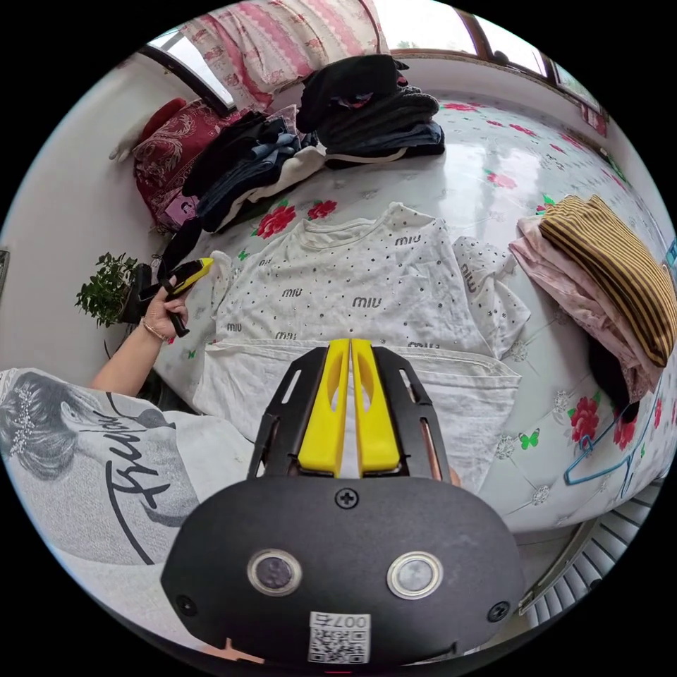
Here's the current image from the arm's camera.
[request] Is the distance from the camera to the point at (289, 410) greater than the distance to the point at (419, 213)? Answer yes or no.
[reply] No
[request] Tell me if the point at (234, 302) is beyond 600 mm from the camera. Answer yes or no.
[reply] No
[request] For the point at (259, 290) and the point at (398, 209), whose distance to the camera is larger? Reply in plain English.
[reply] The point at (259, 290) is the more distant one.
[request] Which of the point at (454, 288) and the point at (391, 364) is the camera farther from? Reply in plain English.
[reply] The point at (454, 288) is the farther one.
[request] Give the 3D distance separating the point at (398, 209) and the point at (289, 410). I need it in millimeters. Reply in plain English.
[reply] They're about 483 mm apart.
